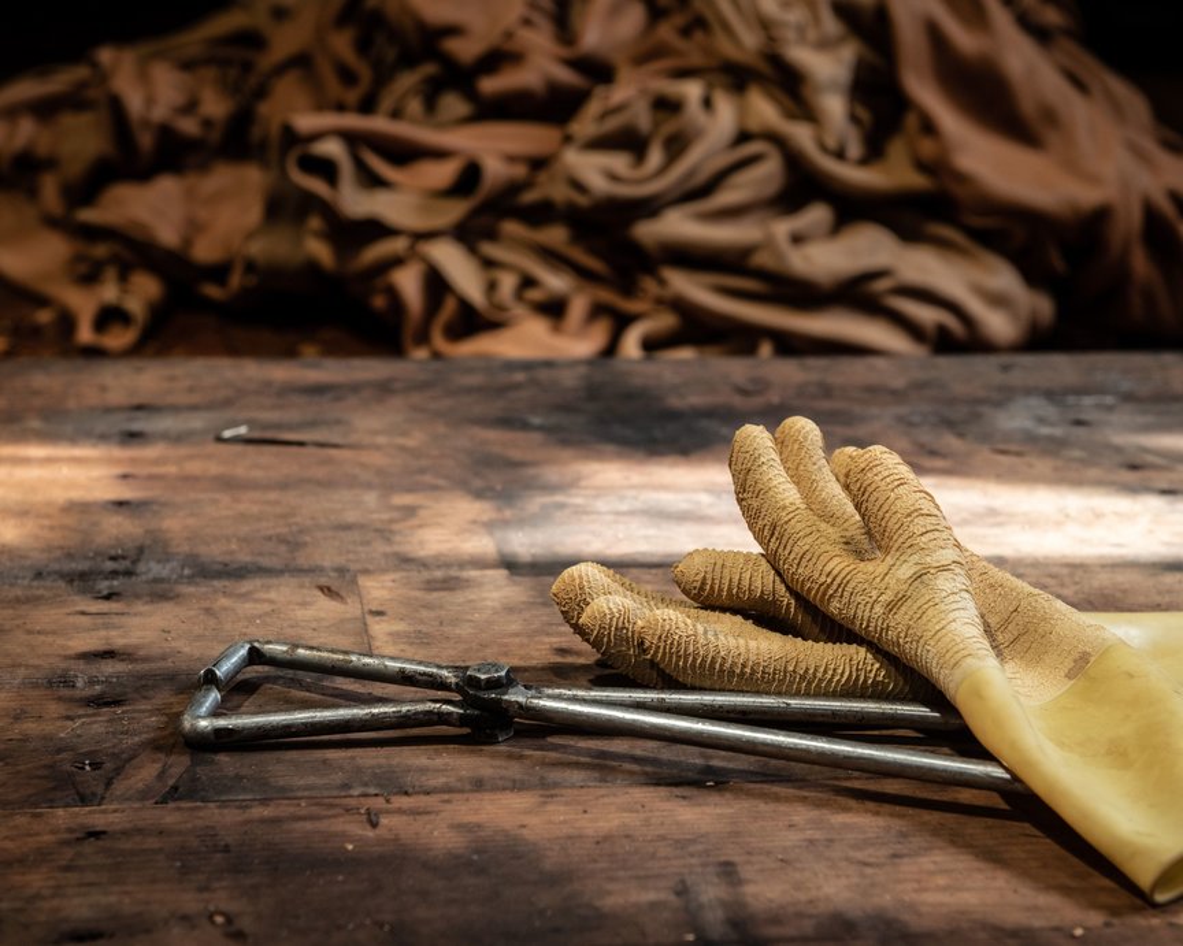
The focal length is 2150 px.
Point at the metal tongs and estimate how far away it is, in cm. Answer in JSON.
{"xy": [578, 709], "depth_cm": 93.1}
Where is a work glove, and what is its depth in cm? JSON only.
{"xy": [726, 644], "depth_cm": 96.3}
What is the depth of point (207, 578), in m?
1.123
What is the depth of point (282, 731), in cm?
92.9
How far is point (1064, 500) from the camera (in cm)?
128.0
